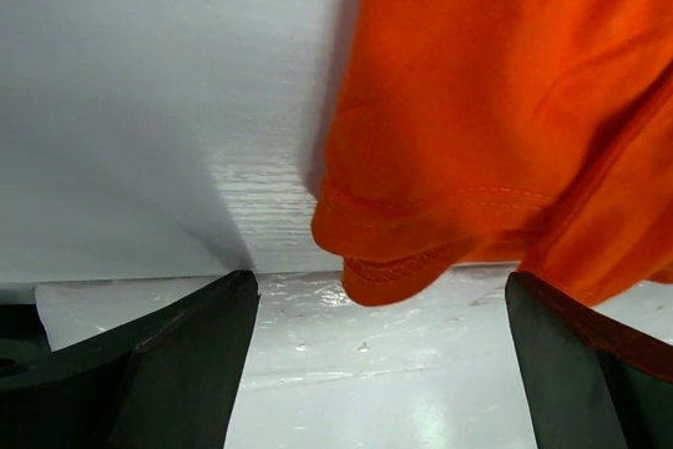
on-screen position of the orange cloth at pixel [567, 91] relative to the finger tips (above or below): above
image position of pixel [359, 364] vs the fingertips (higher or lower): lower
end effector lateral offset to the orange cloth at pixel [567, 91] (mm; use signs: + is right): +48
